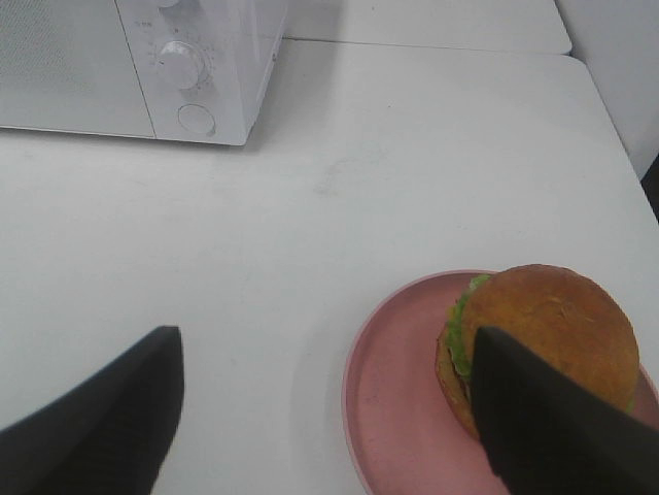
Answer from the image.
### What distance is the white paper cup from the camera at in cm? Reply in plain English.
I can't answer that: there isn't a white paper cup in the photo.

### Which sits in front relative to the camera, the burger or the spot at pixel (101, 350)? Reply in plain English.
The burger sits closer.

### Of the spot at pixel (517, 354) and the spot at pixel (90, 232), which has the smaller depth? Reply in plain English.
Looks like the spot at pixel (517, 354).

